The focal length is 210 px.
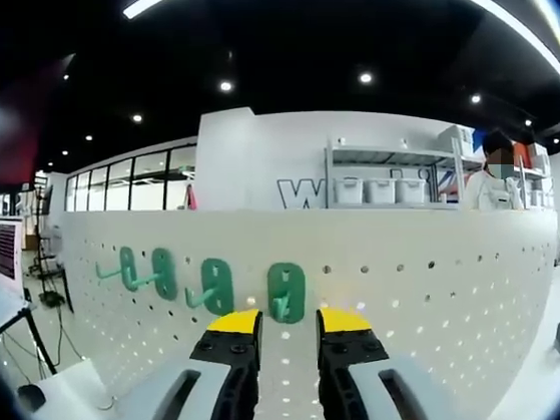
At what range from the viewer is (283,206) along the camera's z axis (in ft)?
8.49

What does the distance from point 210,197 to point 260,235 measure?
8.323 feet

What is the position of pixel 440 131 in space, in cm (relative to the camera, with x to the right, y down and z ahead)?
(232.1, -115.7, 228.5)

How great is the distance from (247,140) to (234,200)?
0.79 m

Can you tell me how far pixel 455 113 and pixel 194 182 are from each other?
13.198 ft

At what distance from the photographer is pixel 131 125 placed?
3099 millimetres

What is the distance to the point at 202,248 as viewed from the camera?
5.75 inches

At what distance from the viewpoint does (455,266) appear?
113 mm

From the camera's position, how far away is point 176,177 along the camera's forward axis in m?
3.42

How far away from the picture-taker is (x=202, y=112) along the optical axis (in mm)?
3031

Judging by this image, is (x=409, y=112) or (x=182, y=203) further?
(x=182, y=203)

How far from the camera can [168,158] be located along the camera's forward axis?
348.2cm

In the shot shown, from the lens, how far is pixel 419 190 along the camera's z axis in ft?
5.81

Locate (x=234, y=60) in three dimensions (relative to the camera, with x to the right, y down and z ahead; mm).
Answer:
(-570, -1825, 2086)

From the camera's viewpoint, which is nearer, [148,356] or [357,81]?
[148,356]

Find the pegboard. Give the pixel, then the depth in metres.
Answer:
[447,284], 0.113 metres

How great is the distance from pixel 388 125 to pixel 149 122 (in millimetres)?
3948

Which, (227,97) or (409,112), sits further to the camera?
(227,97)
